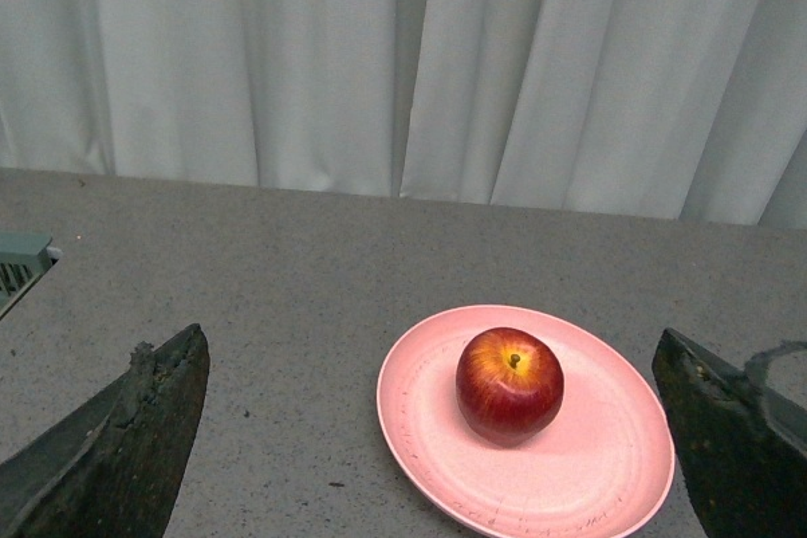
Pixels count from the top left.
From fingertips to the plate located at <587, 480>, what's the distance? Use a full sentence.
=> The plate located at <587, 480> lies roughly 13.9 inches from the fingertips.
Gripper needs to face the apple located at <507, 372>. What's the shift across and up/down? Use a full sentence.
=> Aligning the claw with the apple located at <507, 372> in the gripper's own frame takes 3.3 inches to the right and 8.0 inches down.
How much distance separates the camera from the apple located at <507, 372>? Use a full sentence.
=> The distance from the camera to the apple located at <507, 372> is 15.2 inches.
